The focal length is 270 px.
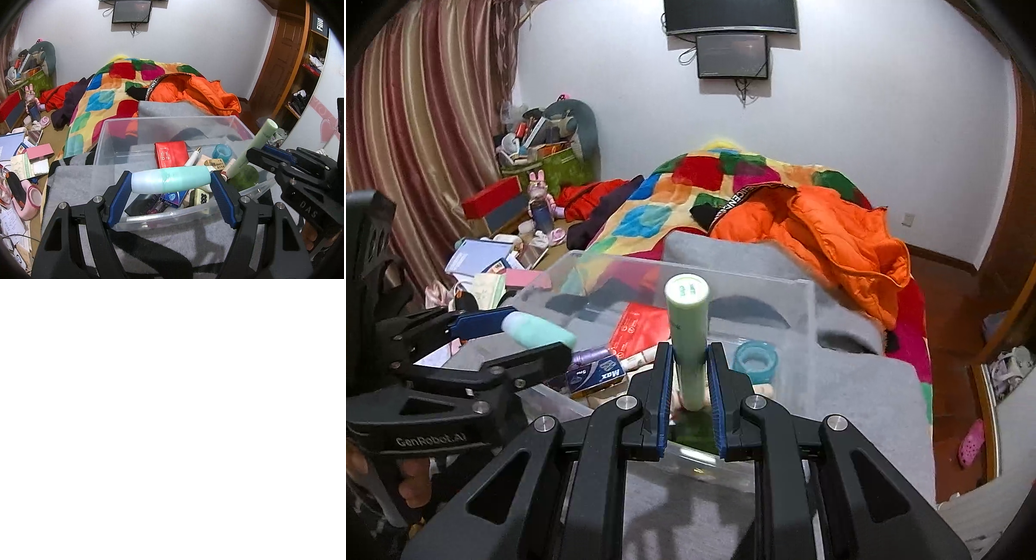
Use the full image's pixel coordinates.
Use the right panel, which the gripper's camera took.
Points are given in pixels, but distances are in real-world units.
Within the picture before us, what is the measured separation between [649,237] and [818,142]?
1321 millimetres

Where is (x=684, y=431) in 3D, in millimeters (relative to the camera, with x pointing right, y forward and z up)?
(0, 158, -96)

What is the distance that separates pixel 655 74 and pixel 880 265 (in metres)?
1.616

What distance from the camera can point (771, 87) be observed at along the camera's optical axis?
1136 millimetres

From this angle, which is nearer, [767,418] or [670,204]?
[767,418]

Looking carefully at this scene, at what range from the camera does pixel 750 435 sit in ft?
0.217

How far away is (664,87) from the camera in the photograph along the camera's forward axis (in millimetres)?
1301

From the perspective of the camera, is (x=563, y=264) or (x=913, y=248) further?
(x=913, y=248)

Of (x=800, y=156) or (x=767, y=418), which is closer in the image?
(x=767, y=418)

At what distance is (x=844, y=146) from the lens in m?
1.218

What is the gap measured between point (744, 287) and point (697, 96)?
1562 millimetres

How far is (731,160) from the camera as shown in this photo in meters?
0.764

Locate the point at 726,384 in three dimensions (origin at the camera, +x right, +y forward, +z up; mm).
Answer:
(14, 89, -34)

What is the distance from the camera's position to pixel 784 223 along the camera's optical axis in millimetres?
433

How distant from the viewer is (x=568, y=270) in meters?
0.283

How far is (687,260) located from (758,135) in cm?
139.5

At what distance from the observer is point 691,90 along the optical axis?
1282 mm
